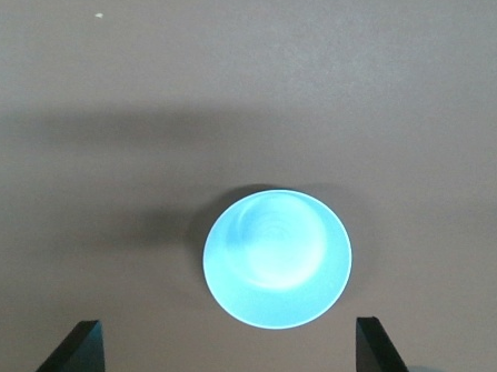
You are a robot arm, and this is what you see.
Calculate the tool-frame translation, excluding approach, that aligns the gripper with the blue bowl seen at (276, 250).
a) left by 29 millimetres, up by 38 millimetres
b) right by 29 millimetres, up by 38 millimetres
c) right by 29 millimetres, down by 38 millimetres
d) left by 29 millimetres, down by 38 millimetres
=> c
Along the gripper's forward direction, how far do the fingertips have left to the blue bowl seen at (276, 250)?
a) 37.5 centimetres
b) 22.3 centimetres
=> b
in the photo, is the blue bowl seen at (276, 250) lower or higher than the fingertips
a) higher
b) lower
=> a
